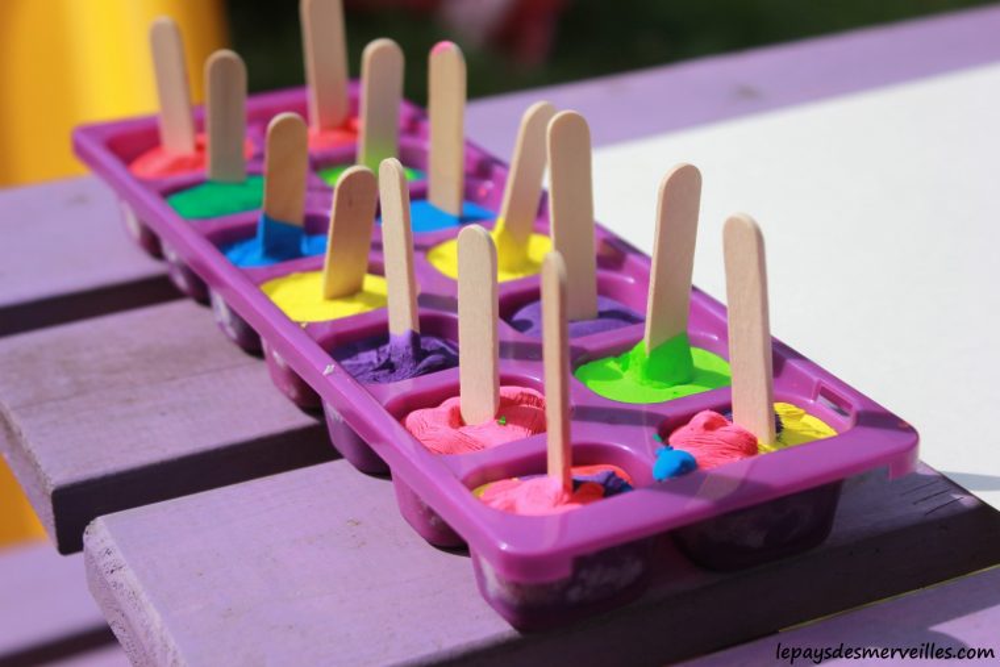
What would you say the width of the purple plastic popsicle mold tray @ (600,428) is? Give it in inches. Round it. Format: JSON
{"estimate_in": 3}

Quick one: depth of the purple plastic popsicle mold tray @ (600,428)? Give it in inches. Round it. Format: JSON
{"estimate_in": 22}

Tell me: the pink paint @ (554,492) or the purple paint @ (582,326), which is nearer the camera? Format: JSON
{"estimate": "pink paint"}

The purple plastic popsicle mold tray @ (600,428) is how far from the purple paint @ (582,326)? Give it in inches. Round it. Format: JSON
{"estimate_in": 3}

